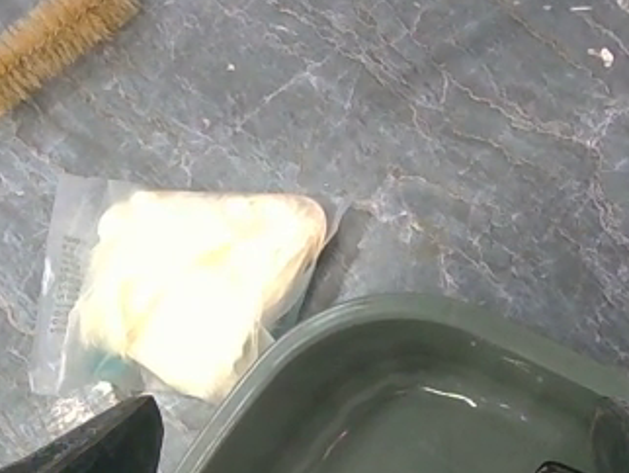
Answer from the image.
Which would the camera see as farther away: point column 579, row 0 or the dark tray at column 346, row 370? point column 579, row 0
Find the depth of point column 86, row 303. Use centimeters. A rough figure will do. ~30 cm
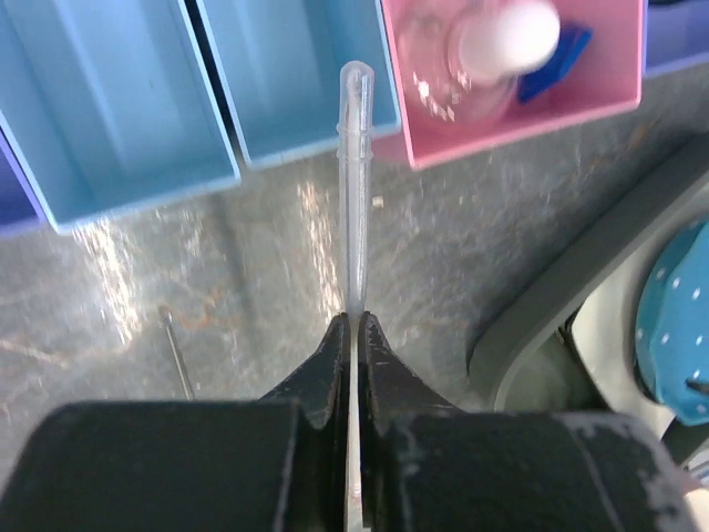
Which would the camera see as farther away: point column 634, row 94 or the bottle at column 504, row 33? point column 634, row 94
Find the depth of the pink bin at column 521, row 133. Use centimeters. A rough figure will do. ~22 cm
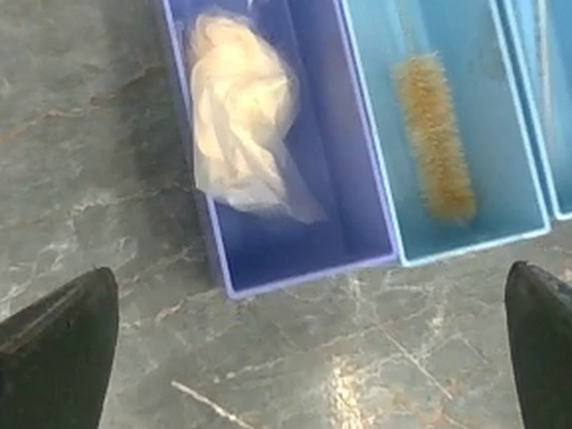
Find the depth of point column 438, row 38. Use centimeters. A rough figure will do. ~40 cm
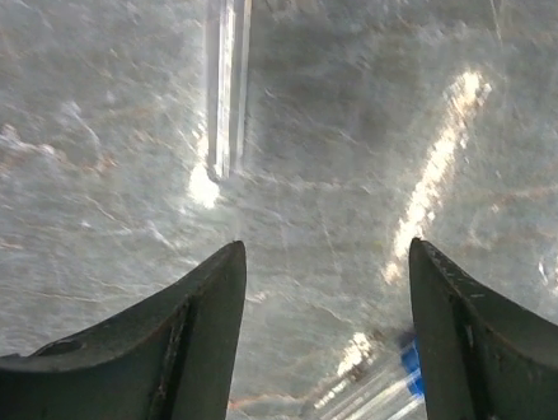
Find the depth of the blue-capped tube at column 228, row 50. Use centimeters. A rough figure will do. ~16 cm
